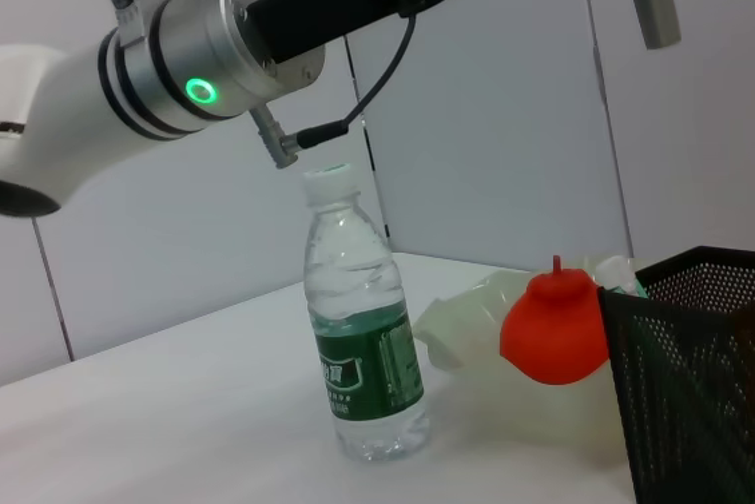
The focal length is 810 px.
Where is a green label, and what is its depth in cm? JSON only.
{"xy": [370, 370], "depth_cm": 48.4}
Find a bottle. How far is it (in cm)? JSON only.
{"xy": [353, 284], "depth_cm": 48.2}
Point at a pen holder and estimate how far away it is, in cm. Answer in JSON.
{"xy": [698, 349], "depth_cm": 33.8}
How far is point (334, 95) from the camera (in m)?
1.011
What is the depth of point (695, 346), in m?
0.338
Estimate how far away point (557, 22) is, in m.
0.708
